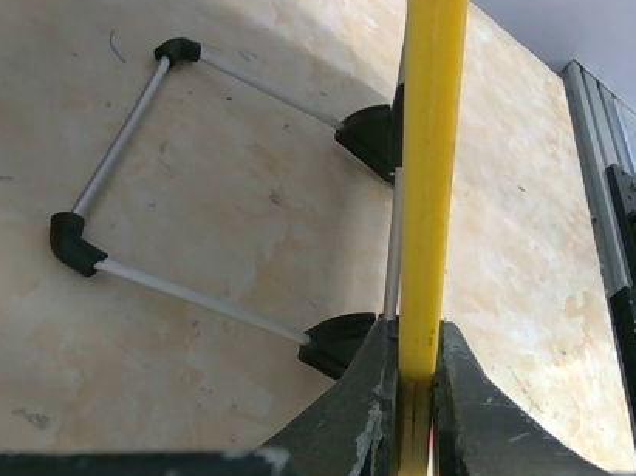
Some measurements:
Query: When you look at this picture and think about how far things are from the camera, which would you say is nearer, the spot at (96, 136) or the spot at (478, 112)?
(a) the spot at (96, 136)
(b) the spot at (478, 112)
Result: a
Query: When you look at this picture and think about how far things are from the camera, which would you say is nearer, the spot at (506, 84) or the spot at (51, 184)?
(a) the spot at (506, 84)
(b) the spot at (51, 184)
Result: b
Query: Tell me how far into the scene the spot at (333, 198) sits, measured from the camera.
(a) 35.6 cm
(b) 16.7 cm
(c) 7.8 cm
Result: a
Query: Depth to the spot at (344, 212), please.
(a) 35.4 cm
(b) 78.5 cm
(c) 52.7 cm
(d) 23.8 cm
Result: a
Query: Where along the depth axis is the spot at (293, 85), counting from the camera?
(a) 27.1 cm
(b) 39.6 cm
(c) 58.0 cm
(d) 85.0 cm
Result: b
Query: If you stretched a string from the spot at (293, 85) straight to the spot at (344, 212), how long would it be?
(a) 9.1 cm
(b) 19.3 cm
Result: a
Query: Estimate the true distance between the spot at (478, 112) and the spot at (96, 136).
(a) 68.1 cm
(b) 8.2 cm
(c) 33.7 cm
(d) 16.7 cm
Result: c
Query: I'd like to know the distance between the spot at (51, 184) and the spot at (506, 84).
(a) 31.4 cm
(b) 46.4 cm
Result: b
